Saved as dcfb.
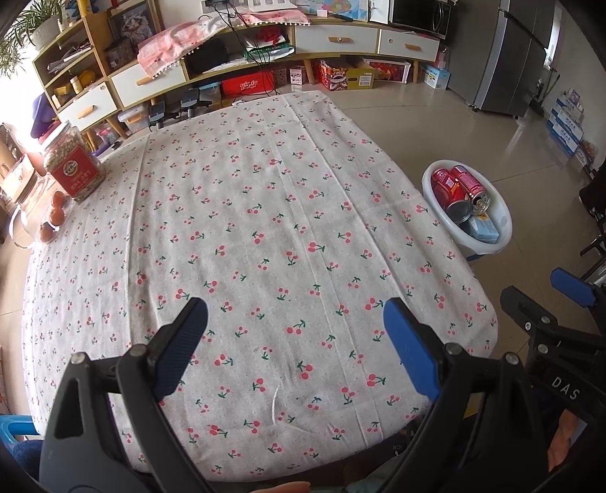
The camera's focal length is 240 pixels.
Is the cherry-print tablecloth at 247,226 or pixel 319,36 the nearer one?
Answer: The cherry-print tablecloth at 247,226
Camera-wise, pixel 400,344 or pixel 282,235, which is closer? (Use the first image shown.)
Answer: Pixel 400,344
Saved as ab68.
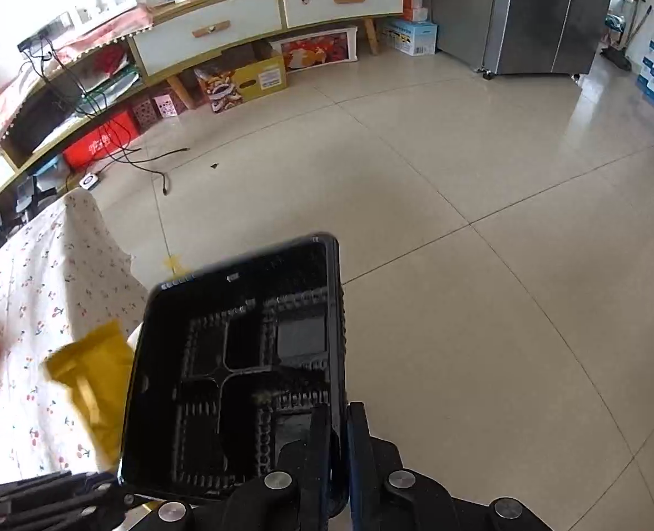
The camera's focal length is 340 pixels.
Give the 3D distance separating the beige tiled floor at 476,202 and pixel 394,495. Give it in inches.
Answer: 29.4 inches
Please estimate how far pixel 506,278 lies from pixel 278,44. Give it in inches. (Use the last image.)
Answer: 42.2 inches
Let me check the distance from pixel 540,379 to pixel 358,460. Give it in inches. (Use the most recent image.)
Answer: 21.8 inches
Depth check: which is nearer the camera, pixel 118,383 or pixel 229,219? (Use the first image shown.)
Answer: Pixel 118,383
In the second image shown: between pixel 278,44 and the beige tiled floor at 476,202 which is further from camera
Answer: Pixel 278,44
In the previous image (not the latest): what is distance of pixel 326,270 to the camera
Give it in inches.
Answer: 9.6 inches
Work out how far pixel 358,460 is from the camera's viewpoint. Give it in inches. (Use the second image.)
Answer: 3.1 inches
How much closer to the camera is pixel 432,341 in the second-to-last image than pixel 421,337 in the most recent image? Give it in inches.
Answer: 18.4 inches
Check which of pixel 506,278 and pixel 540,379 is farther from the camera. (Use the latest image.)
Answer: Pixel 506,278
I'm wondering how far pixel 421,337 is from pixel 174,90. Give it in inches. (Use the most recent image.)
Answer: 43.4 inches
